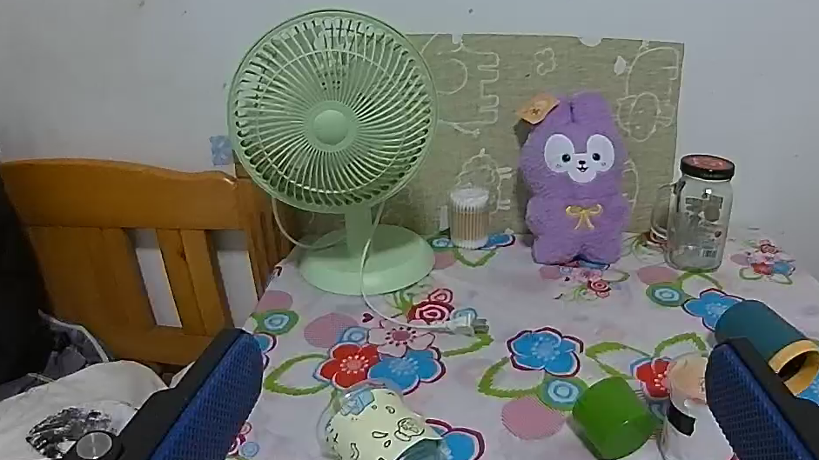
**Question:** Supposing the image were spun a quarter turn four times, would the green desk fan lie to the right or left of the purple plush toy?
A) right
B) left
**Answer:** B)

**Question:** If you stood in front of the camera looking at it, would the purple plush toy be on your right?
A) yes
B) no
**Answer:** B)

